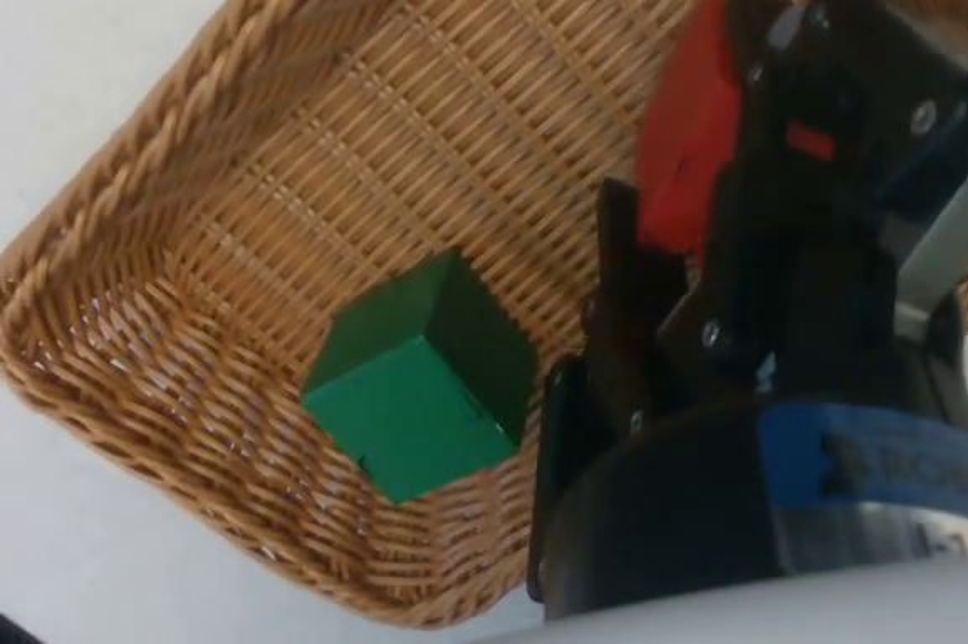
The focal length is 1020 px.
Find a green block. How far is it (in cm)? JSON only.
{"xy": [420, 376], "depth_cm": 29.9}
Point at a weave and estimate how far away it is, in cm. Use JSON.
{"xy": [218, 57], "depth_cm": 26.3}
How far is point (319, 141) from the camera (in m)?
0.33
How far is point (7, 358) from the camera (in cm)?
31.7
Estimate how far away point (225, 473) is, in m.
0.35
